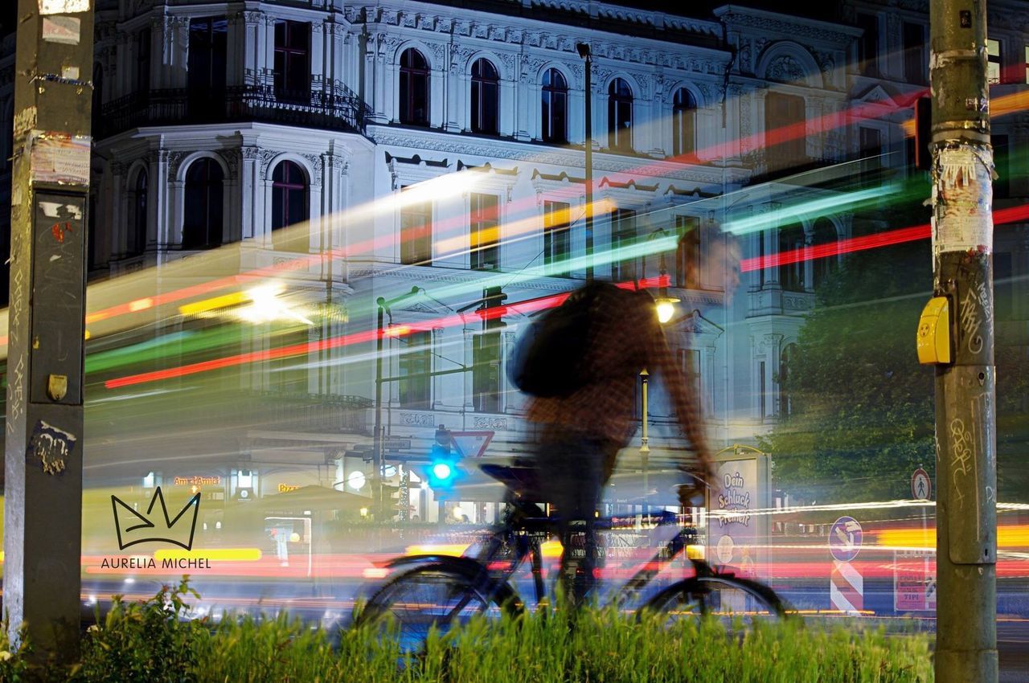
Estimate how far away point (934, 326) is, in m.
6.758
